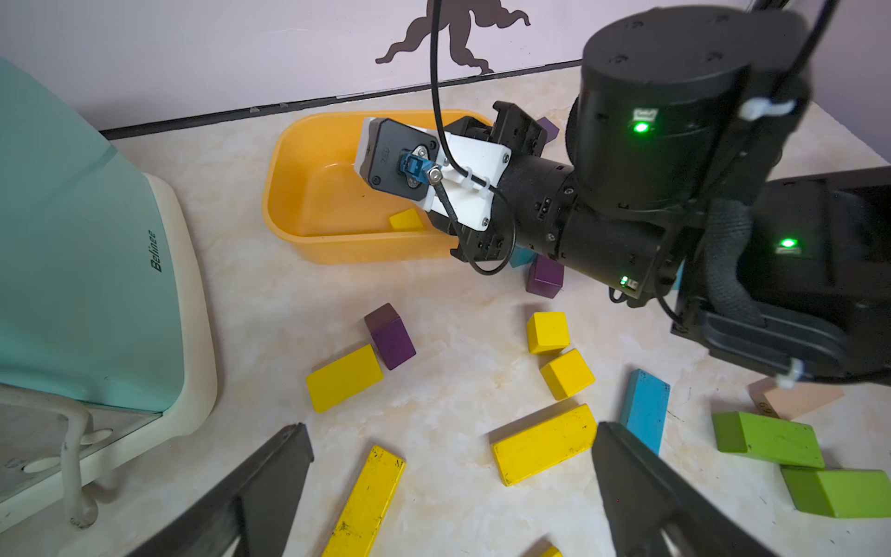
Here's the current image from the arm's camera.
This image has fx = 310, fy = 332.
If the image were rotated by 180 degrees, would the yellow cube at x=567, y=376 lie to the left or right of the yellow building block at x=348, y=376?
=> left
If this image were projected onto a thin screen and watched from behind the screen, would the yellow building block at x=348, y=376 appear to the left or right of the yellow cube at x=567, y=376?
=> right
